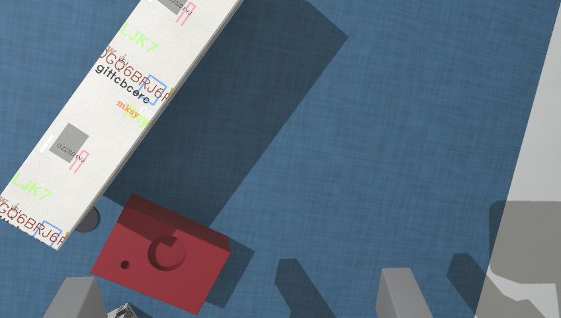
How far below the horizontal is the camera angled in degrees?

75 degrees

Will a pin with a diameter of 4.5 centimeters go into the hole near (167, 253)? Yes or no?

No

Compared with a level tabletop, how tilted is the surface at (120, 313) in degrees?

90 degrees

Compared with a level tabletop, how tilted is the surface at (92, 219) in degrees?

0 degrees

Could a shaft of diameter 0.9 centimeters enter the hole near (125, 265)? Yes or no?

No

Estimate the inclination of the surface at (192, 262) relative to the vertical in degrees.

90 degrees

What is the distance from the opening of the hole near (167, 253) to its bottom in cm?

0.7 centimeters

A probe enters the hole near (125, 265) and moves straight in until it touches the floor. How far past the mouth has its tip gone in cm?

0.6 centimeters

